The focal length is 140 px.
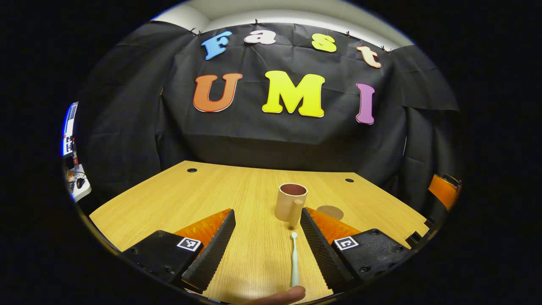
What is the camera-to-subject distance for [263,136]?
0.670m

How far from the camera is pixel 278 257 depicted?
19.0 centimetres

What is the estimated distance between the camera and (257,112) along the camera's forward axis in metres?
0.651

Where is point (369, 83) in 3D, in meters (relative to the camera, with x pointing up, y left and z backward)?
(0.545, -0.662, -0.589)

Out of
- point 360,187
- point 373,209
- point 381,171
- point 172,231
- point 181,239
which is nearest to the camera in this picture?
point 181,239

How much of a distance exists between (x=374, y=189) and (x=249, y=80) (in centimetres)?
88.2

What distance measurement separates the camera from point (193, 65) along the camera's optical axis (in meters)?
0.569

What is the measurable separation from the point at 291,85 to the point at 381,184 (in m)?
0.866

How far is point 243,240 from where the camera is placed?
9.01 inches

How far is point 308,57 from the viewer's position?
57.9 cm

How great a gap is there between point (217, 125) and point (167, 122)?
1.104ft

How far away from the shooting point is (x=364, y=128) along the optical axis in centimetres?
64.3

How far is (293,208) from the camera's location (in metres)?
0.268

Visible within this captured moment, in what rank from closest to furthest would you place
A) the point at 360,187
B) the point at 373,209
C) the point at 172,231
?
1. the point at 172,231
2. the point at 373,209
3. the point at 360,187

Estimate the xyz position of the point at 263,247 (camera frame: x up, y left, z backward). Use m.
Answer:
(-0.212, 0.012, -0.216)

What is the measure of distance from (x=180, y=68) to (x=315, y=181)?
3.538 ft

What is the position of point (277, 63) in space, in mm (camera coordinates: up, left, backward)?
(582, -44, -595)

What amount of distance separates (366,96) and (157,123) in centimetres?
123.5

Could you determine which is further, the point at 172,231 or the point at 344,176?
the point at 344,176

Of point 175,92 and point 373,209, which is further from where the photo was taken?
point 175,92

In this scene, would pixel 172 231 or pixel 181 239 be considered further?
pixel 172 231

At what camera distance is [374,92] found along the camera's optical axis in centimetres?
56.2

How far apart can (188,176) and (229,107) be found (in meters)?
0.429
